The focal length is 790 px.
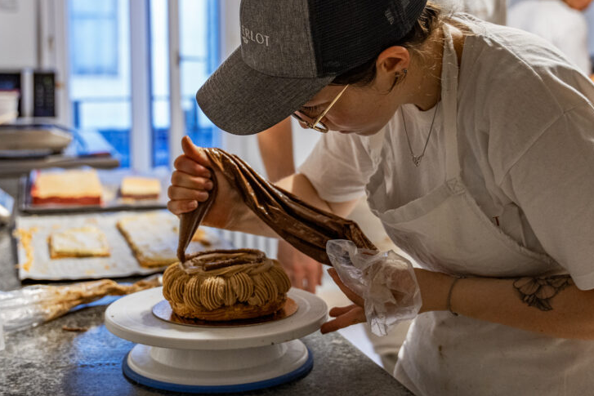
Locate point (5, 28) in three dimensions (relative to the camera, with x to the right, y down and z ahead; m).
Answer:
(-1.88, -1.09, 5.17)

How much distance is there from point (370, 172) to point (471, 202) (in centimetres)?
37

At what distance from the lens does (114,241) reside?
6.72 feet

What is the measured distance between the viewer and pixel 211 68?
558cm

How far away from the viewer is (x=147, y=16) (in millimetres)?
5432

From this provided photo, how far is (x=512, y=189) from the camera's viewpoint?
109 cm

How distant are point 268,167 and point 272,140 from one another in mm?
81

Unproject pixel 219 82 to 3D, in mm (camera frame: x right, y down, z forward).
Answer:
(-108, -161, 1114)

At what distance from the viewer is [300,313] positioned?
49.5 inches

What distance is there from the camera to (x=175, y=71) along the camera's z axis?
5.47m

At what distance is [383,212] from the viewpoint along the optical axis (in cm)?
131

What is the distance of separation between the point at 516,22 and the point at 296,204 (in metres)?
2.88

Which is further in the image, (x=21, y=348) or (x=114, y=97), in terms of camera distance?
(x=114, y=97)

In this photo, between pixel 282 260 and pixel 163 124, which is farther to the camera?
pixel 163 124

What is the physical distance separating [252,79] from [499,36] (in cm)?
38

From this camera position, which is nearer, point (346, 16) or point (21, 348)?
point (346, 16)

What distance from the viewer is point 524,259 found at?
1198 millimetres

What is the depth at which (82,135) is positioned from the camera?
157 inches

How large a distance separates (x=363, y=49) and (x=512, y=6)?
4851mm

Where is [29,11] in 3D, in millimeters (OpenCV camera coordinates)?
(-1742, -1218, 5213)

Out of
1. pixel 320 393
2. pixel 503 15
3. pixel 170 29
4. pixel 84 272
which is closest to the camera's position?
pixel 320 393

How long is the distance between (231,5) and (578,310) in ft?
15.2

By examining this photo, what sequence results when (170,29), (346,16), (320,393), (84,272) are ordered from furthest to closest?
(170,29), (84,272), (320,393), (346,16)
